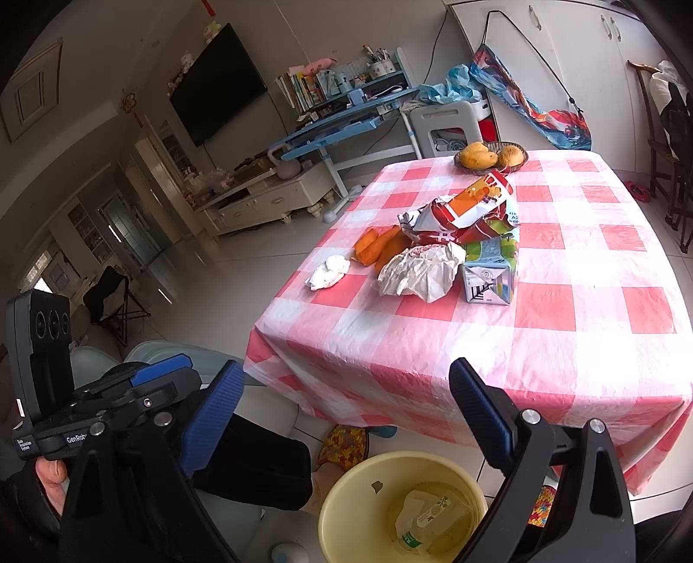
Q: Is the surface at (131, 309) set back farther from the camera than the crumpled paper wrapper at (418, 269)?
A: Yes.
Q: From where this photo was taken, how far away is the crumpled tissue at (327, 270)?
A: 32.6 cm.
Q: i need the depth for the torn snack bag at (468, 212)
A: 21.7 cm.
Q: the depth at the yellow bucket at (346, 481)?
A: 29.4 cm.
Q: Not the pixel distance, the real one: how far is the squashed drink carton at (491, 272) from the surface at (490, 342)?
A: 5.5 cm.
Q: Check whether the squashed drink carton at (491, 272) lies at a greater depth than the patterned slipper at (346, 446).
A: No.
